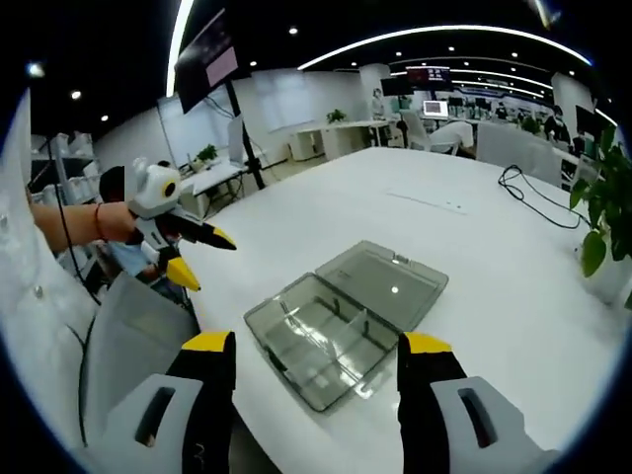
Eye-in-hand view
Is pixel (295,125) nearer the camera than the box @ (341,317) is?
No.

